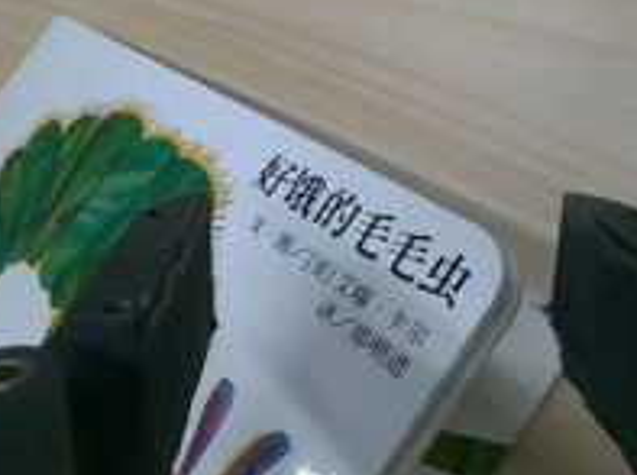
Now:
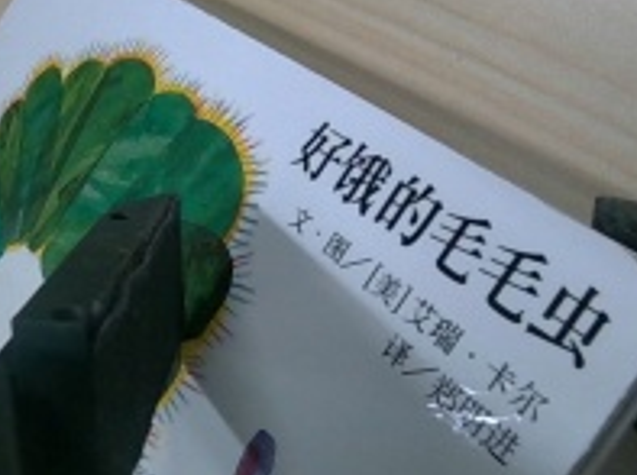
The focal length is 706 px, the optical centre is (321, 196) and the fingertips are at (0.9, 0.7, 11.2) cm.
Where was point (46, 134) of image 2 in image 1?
[46, 173]
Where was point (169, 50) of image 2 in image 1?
[156, 105]
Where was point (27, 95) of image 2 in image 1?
[29, 144]
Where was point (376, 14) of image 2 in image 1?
[336, 72]
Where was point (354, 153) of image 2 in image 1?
[299, 175]
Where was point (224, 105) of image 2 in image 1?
[200, 145]
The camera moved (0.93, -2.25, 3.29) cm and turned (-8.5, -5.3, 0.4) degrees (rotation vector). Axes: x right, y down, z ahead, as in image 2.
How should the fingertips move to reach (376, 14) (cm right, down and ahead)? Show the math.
In image 1: (336, 72)
Lens distortion: small
Corrected for the turn = (336, 72) rotated by (8.5, 5.3, -0.4) degrees = (402, -41)
Shift in y = -41 - 14 = -55 px
Pixels from centre = -41 - 196 = -237 px
Depth = (focal length * move down - pixels from centre * move ahead) / shift = (706 * (-2.25) - (-237) * 3.29) / (-55) = (-1588.5 - (-779.73)) / (-55) = -808.77 / (-55) = 14.7 cm
Right of the camera = (x - centre x) * depth / focal length = (376 - 321) * 14.7 / 706 = 1.1 cm
Down from the camera = (y - centre y) * depth / focal length = (14 - 196) * 14.7 / 706 = -3.8 cm
Offset = (right, down, depth) - fingertips = (1.1, -3.8, 14.7) - (0.9, 0.7, 11.2) = (0.2, -4.5, 3.5) cm
Would closing now pinch that exact spot? no
